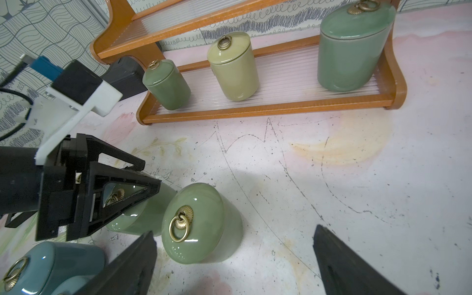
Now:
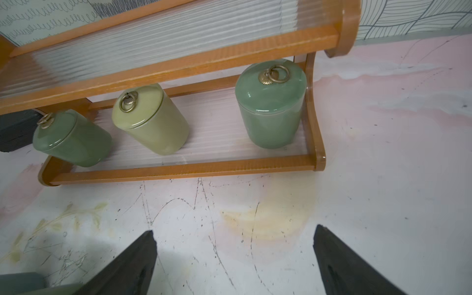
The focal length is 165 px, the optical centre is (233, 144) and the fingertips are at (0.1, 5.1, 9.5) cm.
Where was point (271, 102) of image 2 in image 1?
[360, 28]
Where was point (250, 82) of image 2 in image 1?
[338, 17]
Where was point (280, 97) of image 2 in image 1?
[369, 23]
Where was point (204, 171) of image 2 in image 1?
[277, 108]
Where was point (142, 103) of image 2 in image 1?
[235, 43]
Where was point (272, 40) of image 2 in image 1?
out of view
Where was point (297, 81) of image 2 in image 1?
[387, 10]
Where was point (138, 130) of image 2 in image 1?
[226, 68]
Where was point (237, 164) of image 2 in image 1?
[308, 103]
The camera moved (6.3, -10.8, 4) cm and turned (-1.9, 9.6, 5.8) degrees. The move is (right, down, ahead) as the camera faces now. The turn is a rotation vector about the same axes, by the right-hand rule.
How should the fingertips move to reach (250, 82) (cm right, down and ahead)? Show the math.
Match in image 1: (338, 17)
Lens distortion: small
Without the rotation = (338, 17) rotated by (1.9, -9.6, -5.8) degrees = (292, 11)
Shift in y = 11 - 82 = -71 px
Pixels from centre = 11 - 144 = -133 px
Depth = (focal length * move down - pixels from centre * move ahead) / shift = (165 * (-10.8) - (-133) * 4) / (-71) = (-1782 - (-532)) / (-71) = -1250 / (-71) = 17.6 cm
Right of the camera: about 1.9 cm
Down from the camera: about -6.1 cm
From the fingertips = (right, down, depth) - fingertips = (1.9, -6.1, 17.6) - (0.1, 5.1, 9.5) = (1.8, -11.2, 8.1) cm
Between the fingers? no
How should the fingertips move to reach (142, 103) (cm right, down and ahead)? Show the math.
Match in image 1: (235, 43)
Lens distortion: small, but non-square pixels can throw off triangulation
Estimated depth: about 21.5 cm
Right of the camera: about -11.9 cm
Down from the camera: about -5.0 cm
From the fingertips = (right, down, depth) - fingertips = (-11.9, -5.0, 21.5) - (0.1, 5.1, 9.5) = (-12.0, -10.1, 12.0) cm
Between the fingers? no
